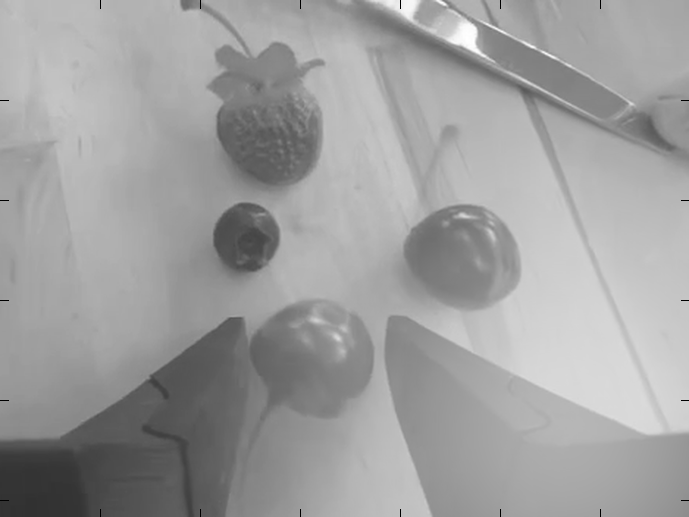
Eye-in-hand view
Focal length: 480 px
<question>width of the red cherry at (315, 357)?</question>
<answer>2.5 centimetres</answer>
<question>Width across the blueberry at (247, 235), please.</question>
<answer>1.5 centimetres</answer>
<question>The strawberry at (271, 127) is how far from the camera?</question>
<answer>10.7 centimetres</answer>
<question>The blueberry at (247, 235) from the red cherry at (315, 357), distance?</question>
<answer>3.0 centimetres</answer>
